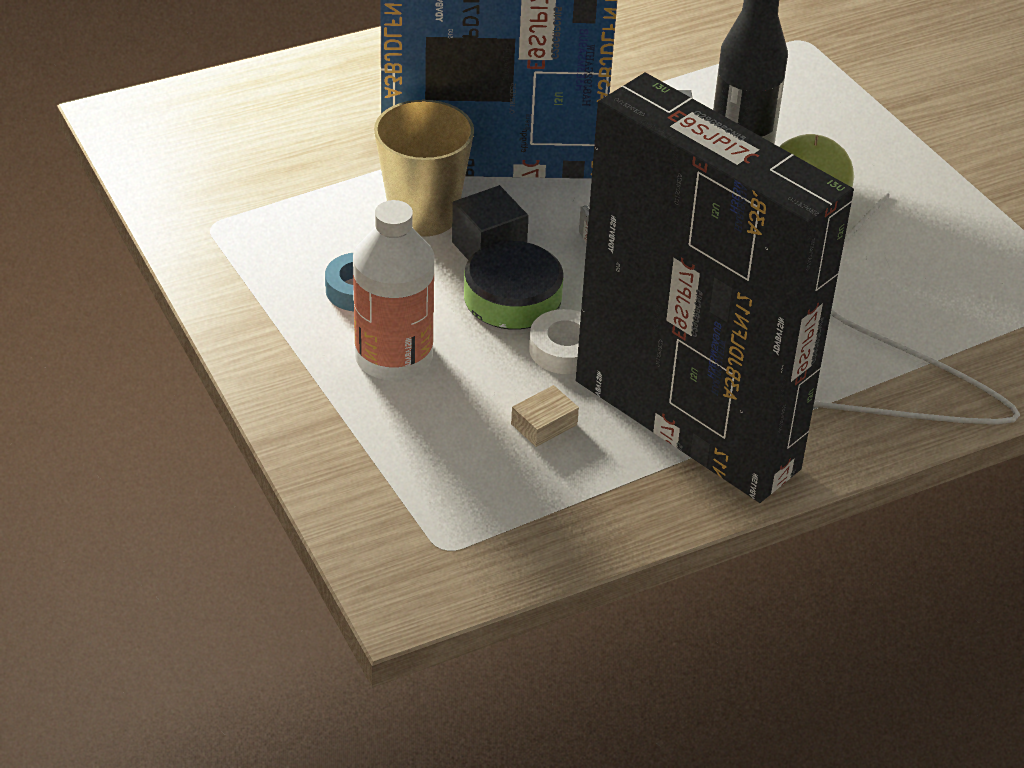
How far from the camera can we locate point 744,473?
168.1 centimetres

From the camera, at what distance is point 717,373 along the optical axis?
164.3 centimetres

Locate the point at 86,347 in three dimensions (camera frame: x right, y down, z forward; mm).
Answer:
(-540, -46, 2707)

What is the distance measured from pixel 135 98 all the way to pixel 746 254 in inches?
29.45

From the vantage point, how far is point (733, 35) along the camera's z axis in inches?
74.05

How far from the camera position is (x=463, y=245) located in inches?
74.24

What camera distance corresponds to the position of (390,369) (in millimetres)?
1765

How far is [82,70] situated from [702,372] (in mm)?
1737

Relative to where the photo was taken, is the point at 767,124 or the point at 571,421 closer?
the point at 571,421

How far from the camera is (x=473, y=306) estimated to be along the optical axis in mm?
1824

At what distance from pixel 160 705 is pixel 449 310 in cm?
69.8

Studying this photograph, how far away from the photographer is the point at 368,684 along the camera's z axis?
2.332 meters

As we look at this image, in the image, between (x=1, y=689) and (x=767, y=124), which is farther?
(x=1, y=689)

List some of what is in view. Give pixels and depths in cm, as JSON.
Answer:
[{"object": "block", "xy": [487, 220], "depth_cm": 185.4}]

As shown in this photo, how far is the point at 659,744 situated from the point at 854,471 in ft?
2.175

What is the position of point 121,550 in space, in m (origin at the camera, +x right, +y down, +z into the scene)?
(-0.450, 0.192, 2.460)

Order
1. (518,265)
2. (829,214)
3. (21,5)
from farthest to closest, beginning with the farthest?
(21,5)
(518,265)
(829,214)

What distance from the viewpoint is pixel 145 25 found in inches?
127.15
